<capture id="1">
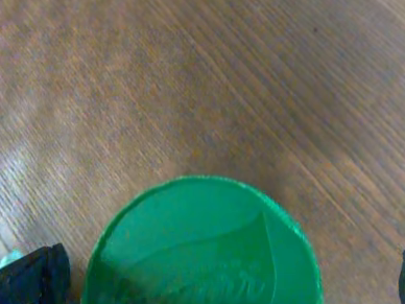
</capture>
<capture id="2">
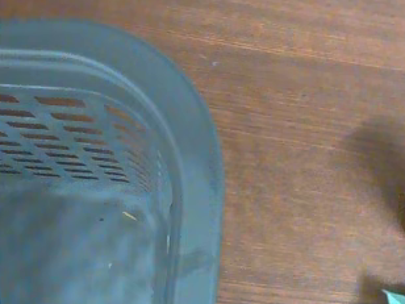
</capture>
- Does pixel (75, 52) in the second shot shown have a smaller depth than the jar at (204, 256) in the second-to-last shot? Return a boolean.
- false
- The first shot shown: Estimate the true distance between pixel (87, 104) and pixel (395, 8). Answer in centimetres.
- about 19.3 cm
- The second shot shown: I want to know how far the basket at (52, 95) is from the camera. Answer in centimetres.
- about 20.1 cm
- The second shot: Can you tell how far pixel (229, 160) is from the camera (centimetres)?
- about 45.2 cm
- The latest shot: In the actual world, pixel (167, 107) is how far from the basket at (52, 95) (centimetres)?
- about 6.9 cm
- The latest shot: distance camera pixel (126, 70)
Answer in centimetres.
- about 16.8 cm
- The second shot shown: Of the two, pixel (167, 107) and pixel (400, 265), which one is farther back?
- pixel (400, 265)
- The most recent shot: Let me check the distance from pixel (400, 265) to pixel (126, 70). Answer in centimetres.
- about 37.5 cm
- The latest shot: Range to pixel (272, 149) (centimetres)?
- about 45.4 cm
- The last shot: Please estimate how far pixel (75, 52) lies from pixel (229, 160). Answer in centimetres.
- about 29.7 cm
